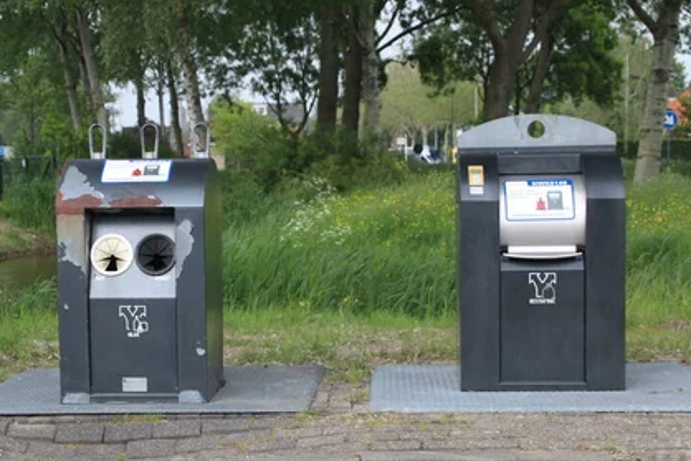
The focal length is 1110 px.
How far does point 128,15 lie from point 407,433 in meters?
21.9

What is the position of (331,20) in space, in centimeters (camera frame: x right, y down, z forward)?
(-40, -587, 3109)

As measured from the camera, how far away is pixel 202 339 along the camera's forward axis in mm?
6471

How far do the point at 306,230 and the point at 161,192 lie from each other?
10034 mm

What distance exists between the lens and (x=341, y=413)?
6.31 meters

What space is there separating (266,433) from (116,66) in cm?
2290

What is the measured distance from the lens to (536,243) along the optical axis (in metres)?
6.56

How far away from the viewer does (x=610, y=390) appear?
6635 mm

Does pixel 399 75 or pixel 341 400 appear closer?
pixel 341 400

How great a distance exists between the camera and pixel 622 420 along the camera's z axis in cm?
607

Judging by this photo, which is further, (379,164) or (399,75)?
(399,75)

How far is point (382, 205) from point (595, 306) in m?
12.1

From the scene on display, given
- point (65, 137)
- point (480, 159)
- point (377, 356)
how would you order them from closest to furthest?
point (480, 159) < point (377, 356) < point (65, 137)

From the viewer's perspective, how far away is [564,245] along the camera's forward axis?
654 cm

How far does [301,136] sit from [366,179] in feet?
14.8

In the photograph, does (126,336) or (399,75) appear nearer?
(126,336)

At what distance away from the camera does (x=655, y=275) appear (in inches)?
493

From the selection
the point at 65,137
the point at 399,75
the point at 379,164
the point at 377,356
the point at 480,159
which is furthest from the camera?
the point at 399,75

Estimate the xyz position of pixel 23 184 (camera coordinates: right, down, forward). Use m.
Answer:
(-10.60, -1.53, 36.24)

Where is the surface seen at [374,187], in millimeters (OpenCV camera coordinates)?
(655, -975, 25163)

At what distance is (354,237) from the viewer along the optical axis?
15.9 m

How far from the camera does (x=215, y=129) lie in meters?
70.3

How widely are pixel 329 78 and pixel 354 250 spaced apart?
18740 millimetres
